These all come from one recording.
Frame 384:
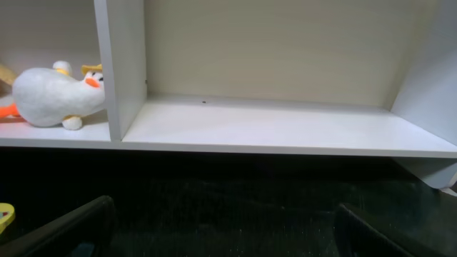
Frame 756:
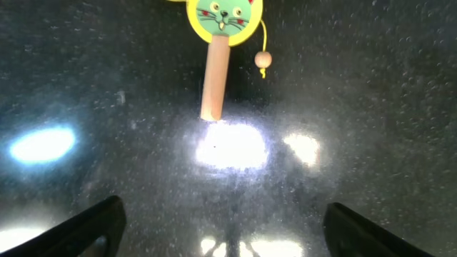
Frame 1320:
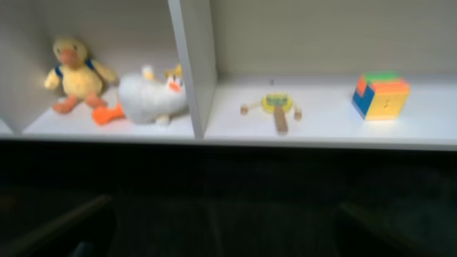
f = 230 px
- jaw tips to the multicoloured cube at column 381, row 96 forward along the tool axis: 9.7 inches
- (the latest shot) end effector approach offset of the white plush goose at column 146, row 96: 9.8 inches
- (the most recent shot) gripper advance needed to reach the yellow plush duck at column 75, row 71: 13.6 inches
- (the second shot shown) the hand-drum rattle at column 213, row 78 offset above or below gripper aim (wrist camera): 1.3 inches up
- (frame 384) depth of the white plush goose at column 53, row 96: 11.3 inches
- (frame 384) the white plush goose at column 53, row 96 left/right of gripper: Left
